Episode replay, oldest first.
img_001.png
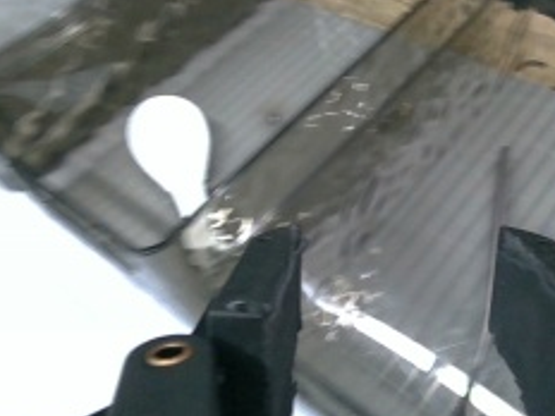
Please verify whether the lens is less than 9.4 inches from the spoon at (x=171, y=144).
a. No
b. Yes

a

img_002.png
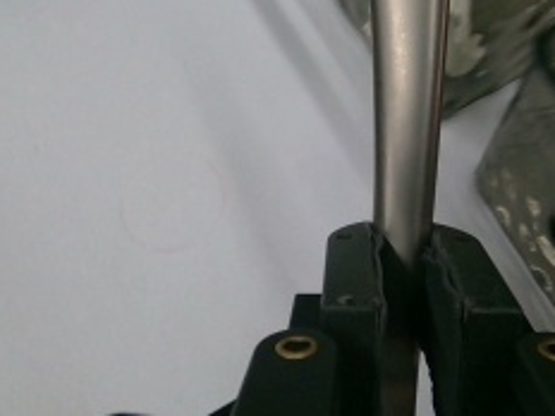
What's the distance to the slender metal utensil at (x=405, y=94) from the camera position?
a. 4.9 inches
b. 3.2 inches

b

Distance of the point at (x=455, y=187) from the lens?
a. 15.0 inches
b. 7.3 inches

b

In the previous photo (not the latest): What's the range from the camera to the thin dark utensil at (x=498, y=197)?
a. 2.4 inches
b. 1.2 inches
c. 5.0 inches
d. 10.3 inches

d

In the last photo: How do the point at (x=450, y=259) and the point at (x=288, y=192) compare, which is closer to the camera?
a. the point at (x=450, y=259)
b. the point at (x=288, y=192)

a

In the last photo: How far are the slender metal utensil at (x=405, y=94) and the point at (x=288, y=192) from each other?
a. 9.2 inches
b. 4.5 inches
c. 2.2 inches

b

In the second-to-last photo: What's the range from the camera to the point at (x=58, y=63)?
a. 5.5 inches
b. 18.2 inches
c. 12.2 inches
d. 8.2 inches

c

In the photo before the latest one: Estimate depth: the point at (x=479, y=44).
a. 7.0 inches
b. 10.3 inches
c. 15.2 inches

b

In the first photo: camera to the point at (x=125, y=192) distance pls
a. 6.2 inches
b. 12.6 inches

b

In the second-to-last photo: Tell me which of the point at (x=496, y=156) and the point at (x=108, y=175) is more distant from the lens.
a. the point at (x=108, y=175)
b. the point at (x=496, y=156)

a

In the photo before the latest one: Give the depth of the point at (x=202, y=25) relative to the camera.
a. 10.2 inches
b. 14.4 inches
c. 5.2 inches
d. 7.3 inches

b

